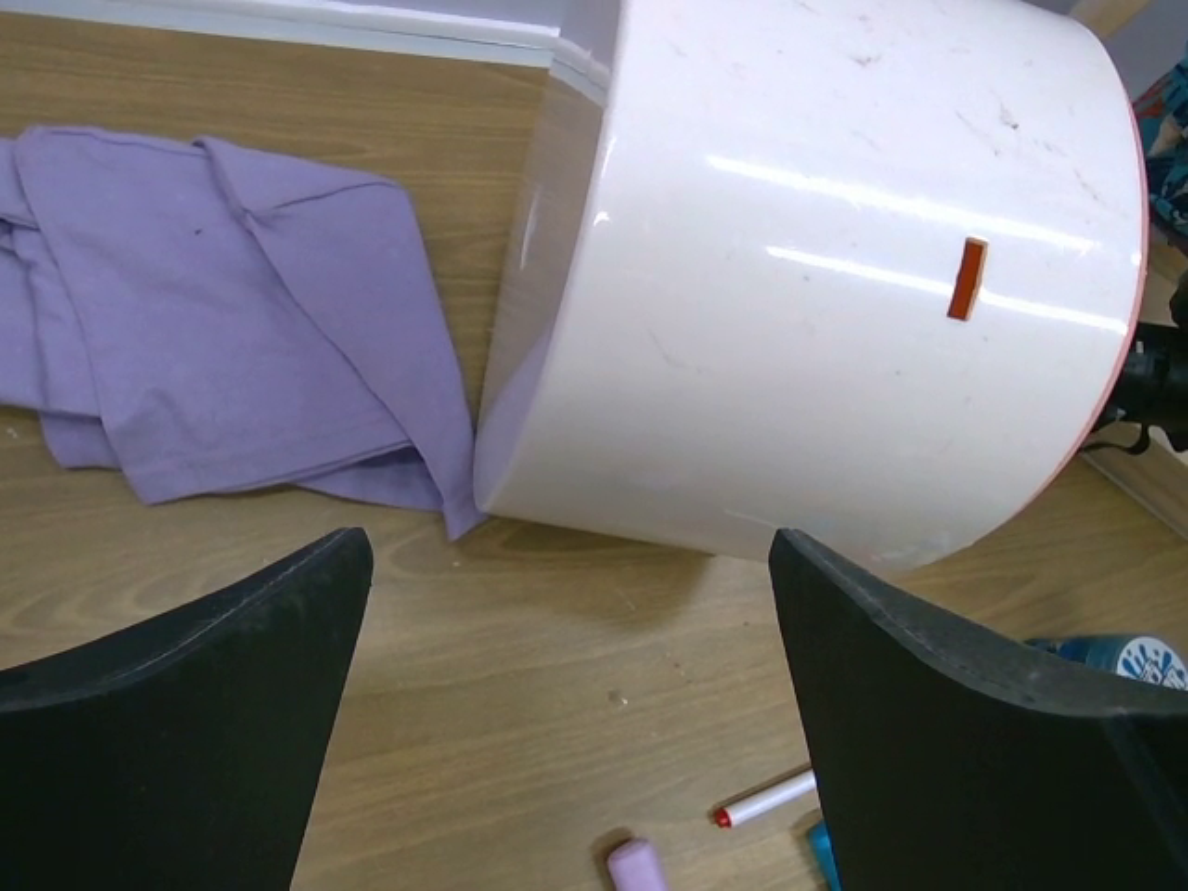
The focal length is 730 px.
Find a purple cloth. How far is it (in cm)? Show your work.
Position in the image: (225, 325)
Endpoints: (222, 491), (259, 154)
Span in pixels = sqrt((259 - 222)^2 + (491 - 154)^2) = 339 px
Real span: about 16.8 cm
Depth = focal length * real span / span in pixels = 730 * 16.8 / 339 = 36.2 cm
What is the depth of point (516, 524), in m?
0.39
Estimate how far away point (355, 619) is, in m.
0.14
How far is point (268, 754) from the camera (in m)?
0.10
